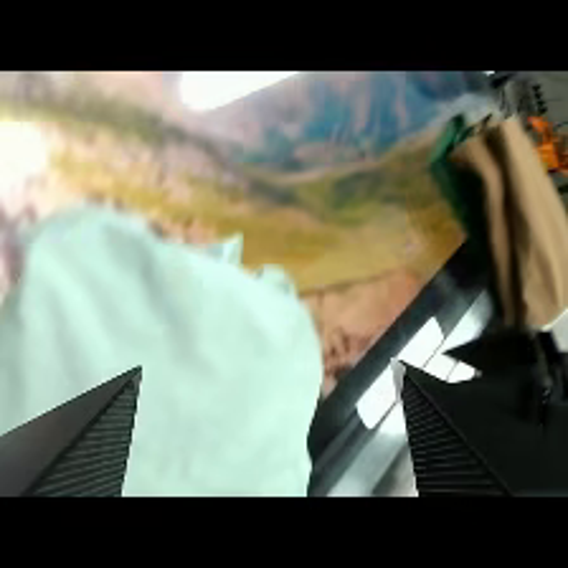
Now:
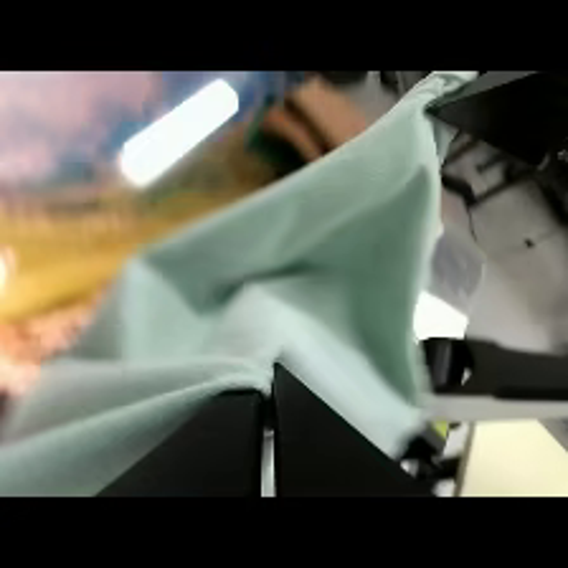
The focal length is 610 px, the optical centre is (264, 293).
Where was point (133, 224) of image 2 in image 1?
[320, 233]
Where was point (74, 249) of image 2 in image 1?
[268, 248]
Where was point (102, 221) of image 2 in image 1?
[297, 224]
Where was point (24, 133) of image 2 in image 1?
[249, 104]
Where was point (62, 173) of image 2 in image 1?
[272, 159]
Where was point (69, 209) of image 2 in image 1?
[272, 202]
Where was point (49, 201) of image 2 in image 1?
[257, 188]
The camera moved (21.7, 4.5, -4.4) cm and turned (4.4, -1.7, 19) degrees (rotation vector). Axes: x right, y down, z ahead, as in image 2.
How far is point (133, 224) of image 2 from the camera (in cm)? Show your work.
In image 1: (320, 233)
Lens distortion: small
Corrected for the turn = (320, 233) rotated by (-4.4, 1.7, -19) degrees = (323, 261)
Shift in x = 323 − 133 = 190 px
Pixels from centre = 323 − 264 = 59 px
Depth = (focal length × move right − pixels from centre × move ahead) / shift = (610 × 21.7 − 59 × (-4.4)) / 190 = (13237 − (-259.6)) / 190 = 13496.6 / 190 = 71.0 cm
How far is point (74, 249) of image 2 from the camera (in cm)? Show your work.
In image 1: (268, 248)
Lens distortion: small
Corrected for the turn = (268, 248) rotated by (-4.4, 1.7, -19) degrees = (279, 292)
Shift in x = 279 − 74 = 205 px
Pixels from centre = 279 − 264 = 15 px
Depth = (focal length × move right − pixels from centre × move ahead) / shift = (610 × 21.7 − 15 × (-4.4)) / 205 = (13237 − (-66)) / 205 = 13303 / 205 = 64.9 cm
